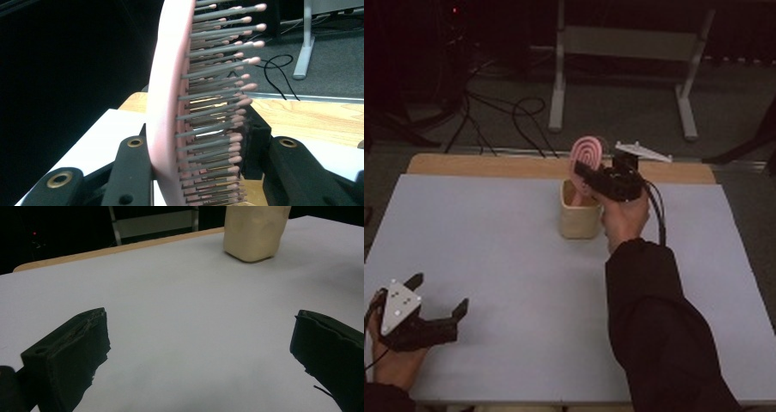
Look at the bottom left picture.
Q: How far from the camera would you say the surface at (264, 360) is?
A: Approx. 17.3cm.
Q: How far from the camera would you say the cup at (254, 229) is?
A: Approx. 29.1cm.
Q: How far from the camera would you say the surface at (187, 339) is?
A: Approx. 19.6cm.
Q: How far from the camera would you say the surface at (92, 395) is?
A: Approx. 15.2cm.
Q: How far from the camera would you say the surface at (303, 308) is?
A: Approx. 23.1cm.
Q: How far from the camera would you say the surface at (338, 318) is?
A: Approx. 21.6cm.
